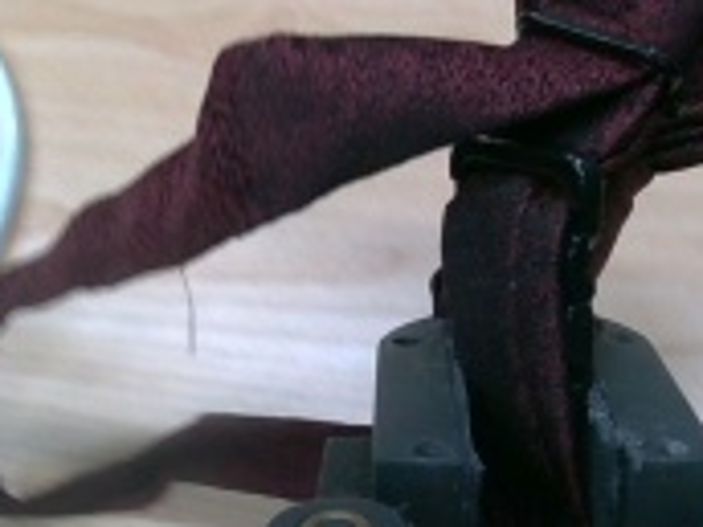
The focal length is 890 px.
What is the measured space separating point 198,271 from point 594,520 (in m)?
0.144

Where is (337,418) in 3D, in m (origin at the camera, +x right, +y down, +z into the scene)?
(-0.003, 0.033, 0.188)

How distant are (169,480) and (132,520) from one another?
0.037 feet

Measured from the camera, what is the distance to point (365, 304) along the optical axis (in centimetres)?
19.8

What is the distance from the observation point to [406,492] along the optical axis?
76mm

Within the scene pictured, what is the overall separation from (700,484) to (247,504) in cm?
12.8

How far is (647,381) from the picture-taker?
3.48 inches

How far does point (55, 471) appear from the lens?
0.649 ft

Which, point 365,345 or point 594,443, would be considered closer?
point 594,443

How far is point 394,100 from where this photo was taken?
3.21 inches

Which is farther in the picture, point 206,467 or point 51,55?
point 51,55

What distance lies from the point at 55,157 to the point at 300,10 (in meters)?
0.071

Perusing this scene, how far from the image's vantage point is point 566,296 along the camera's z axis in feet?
0.273

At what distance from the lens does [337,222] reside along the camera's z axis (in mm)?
208

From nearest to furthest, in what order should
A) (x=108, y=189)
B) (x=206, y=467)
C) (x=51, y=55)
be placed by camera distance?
(x=206, y=467) < (x=108, y=189) < (x=51, y=55)

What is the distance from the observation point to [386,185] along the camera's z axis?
0.209 meters

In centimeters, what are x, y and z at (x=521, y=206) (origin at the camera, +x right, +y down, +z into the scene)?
(1.6, -0.5, 8.2)
